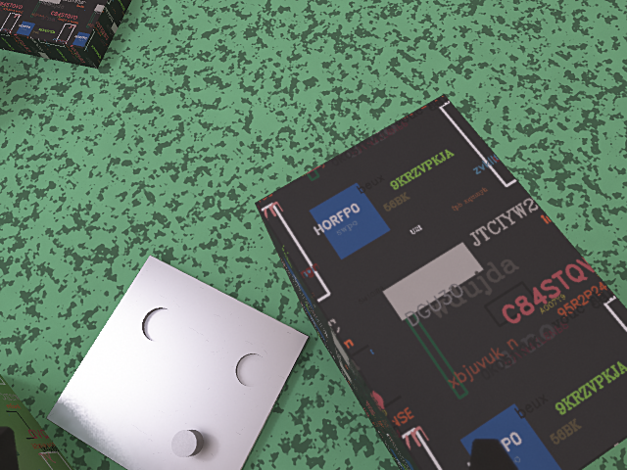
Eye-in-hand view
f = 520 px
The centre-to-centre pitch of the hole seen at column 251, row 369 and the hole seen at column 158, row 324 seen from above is 2.8 in.
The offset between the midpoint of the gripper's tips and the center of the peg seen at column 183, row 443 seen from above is 3.3 in.
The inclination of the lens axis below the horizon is 70°.
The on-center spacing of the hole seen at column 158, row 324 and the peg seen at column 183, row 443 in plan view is 3.2 in.
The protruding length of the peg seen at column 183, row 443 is 0.6 in.
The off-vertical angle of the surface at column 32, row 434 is 0°.
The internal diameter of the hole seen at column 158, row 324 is 0.9 in.
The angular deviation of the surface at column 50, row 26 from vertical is 90°.
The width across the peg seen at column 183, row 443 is 0.6 in.
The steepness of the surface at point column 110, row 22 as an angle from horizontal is 90°.
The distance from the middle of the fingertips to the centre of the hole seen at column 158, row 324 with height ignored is 5.2 in.
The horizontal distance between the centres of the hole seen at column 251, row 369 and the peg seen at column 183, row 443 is 2.2 in.
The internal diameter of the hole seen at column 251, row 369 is 0.8 in.
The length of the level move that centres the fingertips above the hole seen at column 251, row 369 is 2.5 in.
